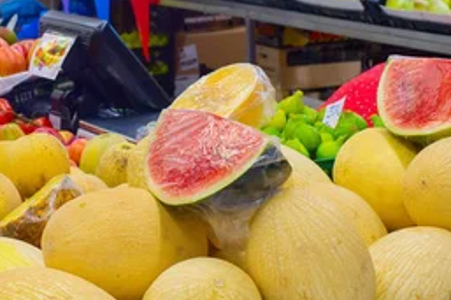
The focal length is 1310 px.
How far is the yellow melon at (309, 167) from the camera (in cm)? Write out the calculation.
Opposite edges: (280, 145), (331, 182)
True size ≈ 10.1 cm
Apparent size = sqrt((331 - 280)^2 + (182 - 145)^2) = 63 px
Depth = focal length * true size / apparent size = 1310 * 10.1 / 63 = 210.0 cm
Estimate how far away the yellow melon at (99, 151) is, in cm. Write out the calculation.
Opposite edges: (81, 169), (118, 134)
True size ≈ 10.7 cm
Apparent size = sqrt((118 - 81)^2 + (169 - 134)^2) = 51 px
Depth = focal length * true size / apparent size = 1310 * 10.7 / 51 = 274.8 cm
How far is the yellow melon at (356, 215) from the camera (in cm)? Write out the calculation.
Opposite edges: (323, 182), (381, 238)
True size ≈ 12.3 cm
Apparent size = sqrt((381 - 323)^2 + (238 - 182)^2) = 81 px
Depth = focal length * true size / apparent size = 1310 * 12.3 / 81 = 198.9 cm
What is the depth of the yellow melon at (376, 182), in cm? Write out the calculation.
Opposite edges: (385, 129), (385, 227)
True size ≈ 15.7 cm
Apparent size = 227 - 129 = 98 px
Depth = focal length * true size / apparent size = 1310 * 15.7 / 98 = 209.9 cm
